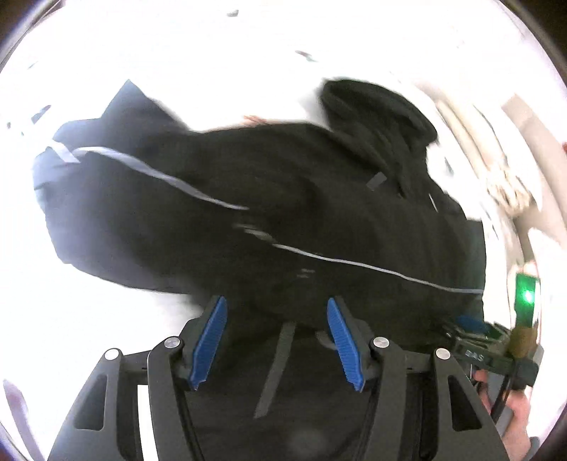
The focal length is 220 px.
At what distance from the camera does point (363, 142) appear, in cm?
29.1 cm
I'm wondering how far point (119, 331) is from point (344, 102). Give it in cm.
46.6 cm
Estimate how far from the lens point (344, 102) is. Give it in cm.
32.0 cm
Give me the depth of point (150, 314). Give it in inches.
7.4 in
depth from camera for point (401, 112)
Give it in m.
0.321 m
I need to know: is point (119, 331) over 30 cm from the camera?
No
